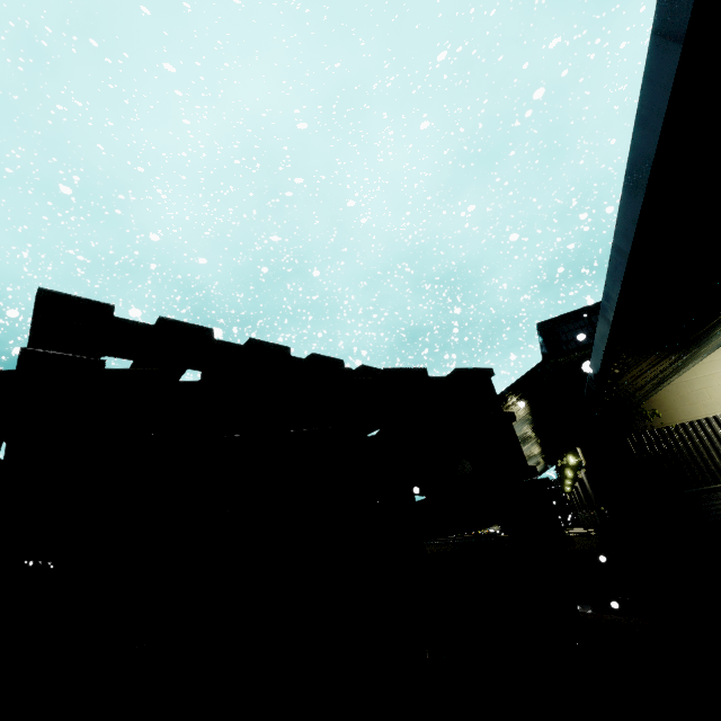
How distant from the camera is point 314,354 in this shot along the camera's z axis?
1543 millimetres

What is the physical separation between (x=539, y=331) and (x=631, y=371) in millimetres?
9400

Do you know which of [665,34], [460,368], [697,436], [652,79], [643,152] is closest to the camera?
[460,368]

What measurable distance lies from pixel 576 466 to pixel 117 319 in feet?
56.9

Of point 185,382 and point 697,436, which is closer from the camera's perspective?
point 185,382

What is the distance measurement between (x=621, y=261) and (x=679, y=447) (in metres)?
8.78

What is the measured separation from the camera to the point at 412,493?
1965 mm

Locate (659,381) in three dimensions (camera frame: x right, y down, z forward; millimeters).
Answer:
(6728, 469, 8109)

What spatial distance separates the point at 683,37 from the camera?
1538 millimetres

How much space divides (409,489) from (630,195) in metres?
2.39

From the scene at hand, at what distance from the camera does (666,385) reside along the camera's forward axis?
9.34 m

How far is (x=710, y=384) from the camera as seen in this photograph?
9.05 meters

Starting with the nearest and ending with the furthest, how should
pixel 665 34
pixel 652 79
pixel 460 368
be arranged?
pixel 460 368, pixel 665 34, pixel 652 79

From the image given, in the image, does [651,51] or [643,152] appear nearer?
[651,51]

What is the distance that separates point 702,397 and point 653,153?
10073 millimetres

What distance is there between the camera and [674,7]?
4.92ft

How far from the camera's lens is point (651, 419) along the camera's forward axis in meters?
9.32

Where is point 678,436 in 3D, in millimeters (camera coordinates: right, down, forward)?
(7918, 1892, 8969)

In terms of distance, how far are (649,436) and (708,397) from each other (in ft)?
5.41

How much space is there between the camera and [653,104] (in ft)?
6.05

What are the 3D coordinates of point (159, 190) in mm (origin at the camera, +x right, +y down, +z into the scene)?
(-4138, -3489, 7418)

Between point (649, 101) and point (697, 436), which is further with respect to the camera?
point (697, 436)

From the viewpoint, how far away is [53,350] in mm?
929
